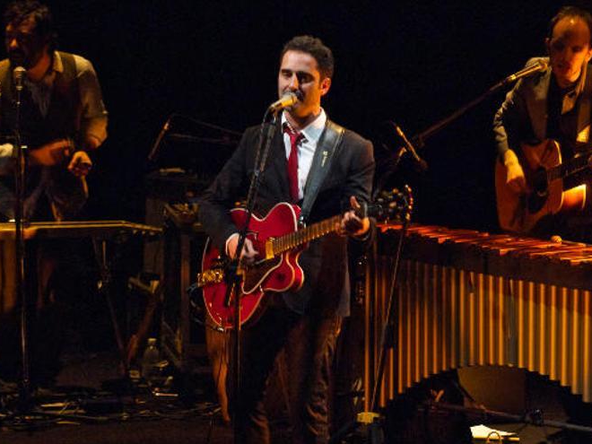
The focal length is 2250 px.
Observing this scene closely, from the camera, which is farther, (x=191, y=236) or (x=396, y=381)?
(x=191, y=236)

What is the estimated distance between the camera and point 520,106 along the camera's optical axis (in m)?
11.3

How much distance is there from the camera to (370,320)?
36.1 feet

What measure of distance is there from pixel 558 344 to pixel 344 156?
3.80 ft

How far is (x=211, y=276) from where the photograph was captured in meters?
9.46

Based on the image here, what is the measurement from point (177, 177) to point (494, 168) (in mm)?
2113

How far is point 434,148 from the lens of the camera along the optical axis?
45.3 ft

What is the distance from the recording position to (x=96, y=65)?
16132mm

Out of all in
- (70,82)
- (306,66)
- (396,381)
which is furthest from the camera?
(70,82)

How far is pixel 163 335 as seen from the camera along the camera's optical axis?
14.0m

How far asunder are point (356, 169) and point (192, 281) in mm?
4670

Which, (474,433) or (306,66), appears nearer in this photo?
(306,66)

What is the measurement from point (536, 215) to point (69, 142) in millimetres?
3002

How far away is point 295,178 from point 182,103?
738cm

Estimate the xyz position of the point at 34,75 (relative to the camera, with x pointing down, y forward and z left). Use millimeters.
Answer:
(-831, 12788, 1486)

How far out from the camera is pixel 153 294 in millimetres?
13885

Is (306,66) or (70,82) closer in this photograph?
(306,66)

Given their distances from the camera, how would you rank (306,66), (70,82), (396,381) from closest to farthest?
(306,66)
(396,381)
(70,82)

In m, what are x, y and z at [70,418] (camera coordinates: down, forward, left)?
(1.06, 12.10, 1.21)

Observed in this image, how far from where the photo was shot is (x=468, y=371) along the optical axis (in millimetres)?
11787

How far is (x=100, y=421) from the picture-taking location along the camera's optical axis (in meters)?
12.1

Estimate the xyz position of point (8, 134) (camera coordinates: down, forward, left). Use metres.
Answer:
(-0.51, 12.98, 1.66)

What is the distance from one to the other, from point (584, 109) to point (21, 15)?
3558 millimetres
